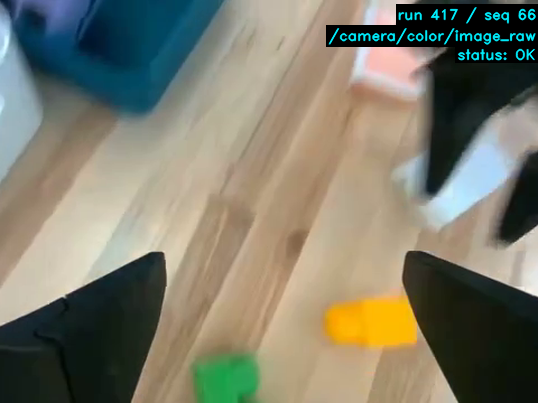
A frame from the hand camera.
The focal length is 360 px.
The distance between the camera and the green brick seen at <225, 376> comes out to 22.3 cm.
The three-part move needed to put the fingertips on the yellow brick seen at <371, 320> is 6.7 cm right, 10.4 cm down and 11.0 cm forward.
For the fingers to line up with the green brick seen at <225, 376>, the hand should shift 3.0 cm left.
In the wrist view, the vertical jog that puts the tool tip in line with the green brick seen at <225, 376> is 12.0 cm down.
